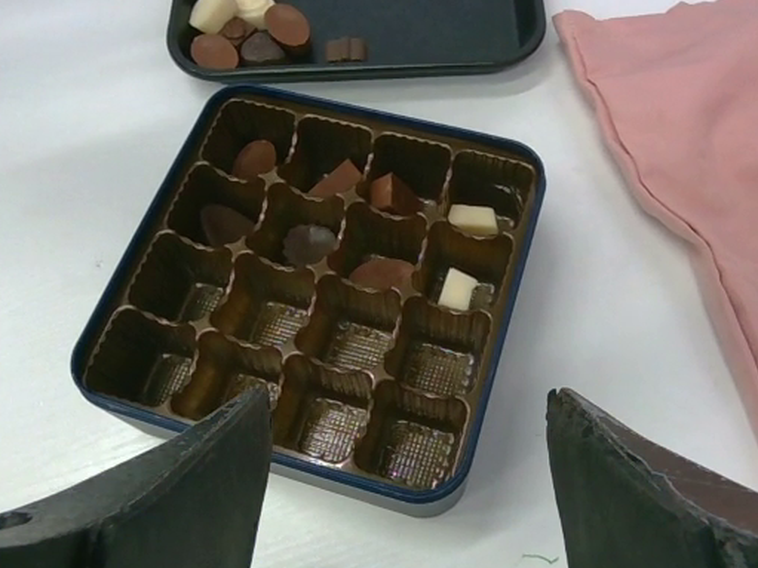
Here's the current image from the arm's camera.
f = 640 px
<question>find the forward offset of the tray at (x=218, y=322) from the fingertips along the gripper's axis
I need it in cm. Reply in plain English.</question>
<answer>11.5 centimetres in the pointing direction.</answer>
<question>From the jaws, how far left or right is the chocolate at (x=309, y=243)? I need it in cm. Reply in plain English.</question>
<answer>Around 5.4 centimetres to the left.</answer>
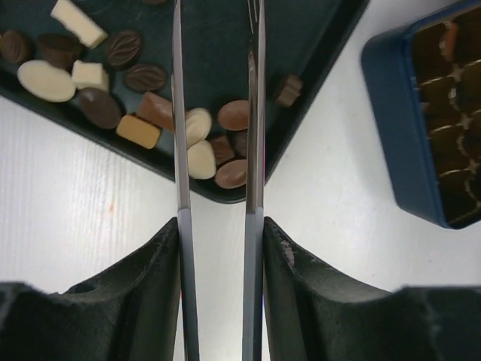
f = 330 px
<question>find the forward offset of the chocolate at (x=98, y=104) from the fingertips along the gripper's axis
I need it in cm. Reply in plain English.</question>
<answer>12.5 centimetres in the pointing direction.</answer>
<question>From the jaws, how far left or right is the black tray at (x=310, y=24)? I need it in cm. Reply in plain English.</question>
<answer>Around 7.7 centimetres to the right.</answer>
